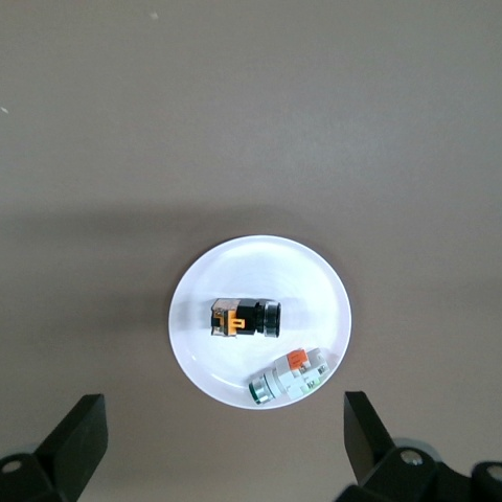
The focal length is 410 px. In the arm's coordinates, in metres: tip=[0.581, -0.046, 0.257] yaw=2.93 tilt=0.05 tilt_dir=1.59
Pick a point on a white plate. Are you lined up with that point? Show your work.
White plate: pixel (228, 270)
Where the gripper would land: (235, 271)
Gap right in the image ≈ -0.007 m
Gap up in the image ≈ 0.001 m
Image right, in the arm's axes = (cos(yaw), sin(yaw)) = (cos(2.93), sin(2.93)) = (-0.978, 0.210)
Image up, in the arm's axes = (-sin(yaw), cos(yaw)) = (-0.210, -0.978)
Move = gap right × image right + gap up × image up = -0.007 × (-0.978, 0.210) + 0.001 × (-0.210, -0.978) = (0.007, -0.002) m
Target = tip + move = (0.581, -0.046) + (0.007, -0.002) = (0.588, -0.048) m
Distance to move = √(0.007² + (-0.002)²) = 0.007 m
Lined up (within 0.02 m)? 0.007 < 0.02, so yes
